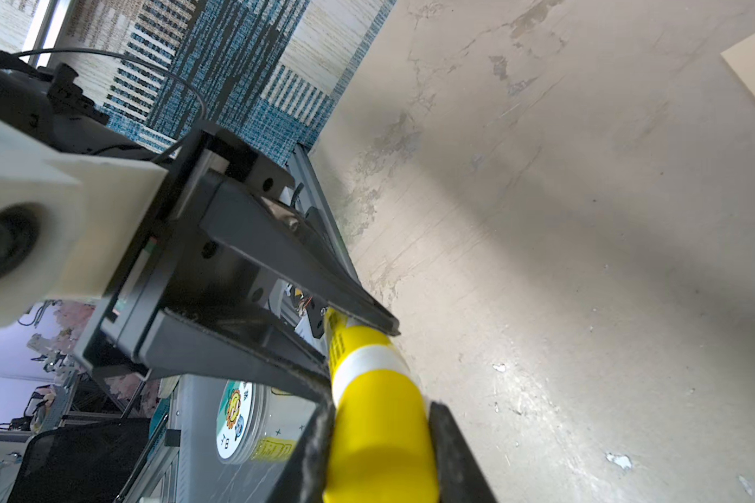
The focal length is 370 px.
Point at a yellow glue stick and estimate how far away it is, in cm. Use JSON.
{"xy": [382, 472], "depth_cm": 7.5}
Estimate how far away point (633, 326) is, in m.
0.20
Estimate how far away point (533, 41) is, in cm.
33.0
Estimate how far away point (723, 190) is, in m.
0.19
